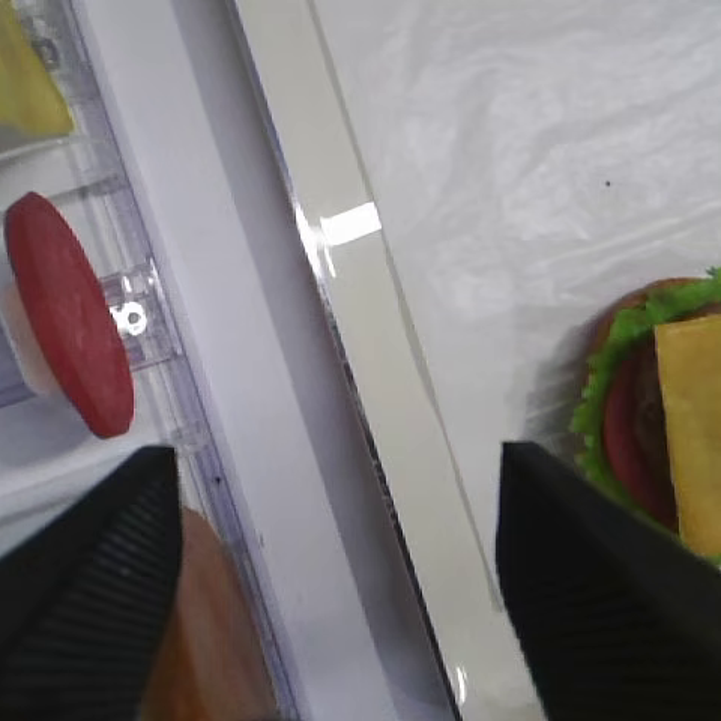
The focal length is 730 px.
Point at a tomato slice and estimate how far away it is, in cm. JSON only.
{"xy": [65, 304], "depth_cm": 22.6}
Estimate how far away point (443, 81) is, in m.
0.30
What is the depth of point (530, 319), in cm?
30.1
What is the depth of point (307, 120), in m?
0.30
